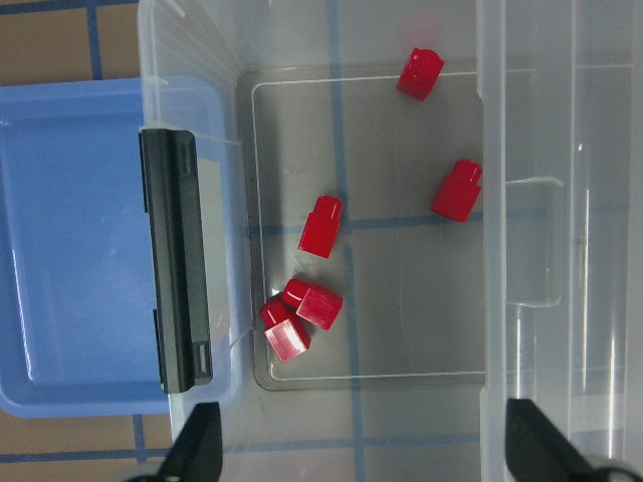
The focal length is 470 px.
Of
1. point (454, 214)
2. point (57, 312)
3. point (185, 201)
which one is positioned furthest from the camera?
point (57, 312)

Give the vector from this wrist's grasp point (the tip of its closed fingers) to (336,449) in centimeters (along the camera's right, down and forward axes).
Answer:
(0.0, 16.4, 34.0)

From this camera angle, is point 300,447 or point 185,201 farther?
point 300,447

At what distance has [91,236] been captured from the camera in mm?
481

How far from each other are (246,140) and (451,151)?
0.671 feet

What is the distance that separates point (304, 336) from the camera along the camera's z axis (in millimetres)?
460

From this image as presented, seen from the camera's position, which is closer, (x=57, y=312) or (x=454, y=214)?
(x=454, y=214)

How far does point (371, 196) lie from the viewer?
47.0 cm

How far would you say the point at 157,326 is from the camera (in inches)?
12.71

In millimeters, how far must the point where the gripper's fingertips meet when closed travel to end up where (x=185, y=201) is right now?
202

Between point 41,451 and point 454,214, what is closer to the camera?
point 454,214

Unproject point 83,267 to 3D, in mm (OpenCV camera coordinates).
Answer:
(-250, 26, 484)

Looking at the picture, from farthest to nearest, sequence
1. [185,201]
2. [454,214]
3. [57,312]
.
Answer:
[57,312] → [454,214] → [185,201]

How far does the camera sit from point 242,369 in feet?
1.499

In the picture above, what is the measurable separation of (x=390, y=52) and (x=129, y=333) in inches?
15.38

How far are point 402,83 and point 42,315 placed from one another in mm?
436

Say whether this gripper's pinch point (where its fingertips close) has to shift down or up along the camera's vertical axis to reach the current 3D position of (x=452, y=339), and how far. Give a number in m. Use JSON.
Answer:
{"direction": "down", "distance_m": 0.043}

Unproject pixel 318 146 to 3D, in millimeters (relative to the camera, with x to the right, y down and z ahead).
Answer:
(-5, -97, 465)

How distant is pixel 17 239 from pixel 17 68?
6.79 inches

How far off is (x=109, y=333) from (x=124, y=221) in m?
0.121

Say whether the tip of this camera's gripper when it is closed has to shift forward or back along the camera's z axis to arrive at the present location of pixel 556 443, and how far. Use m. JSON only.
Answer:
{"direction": "back", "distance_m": 0.044}

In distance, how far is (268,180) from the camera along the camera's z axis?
470mm

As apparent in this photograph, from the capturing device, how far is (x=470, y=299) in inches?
18.88

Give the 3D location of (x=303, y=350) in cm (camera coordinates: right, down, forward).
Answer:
(-2.0, 10.5, 45.2)

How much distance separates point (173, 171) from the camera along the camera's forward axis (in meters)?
0.304

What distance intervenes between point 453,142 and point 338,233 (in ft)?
0.479

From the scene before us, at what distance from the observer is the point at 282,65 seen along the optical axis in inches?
17.98
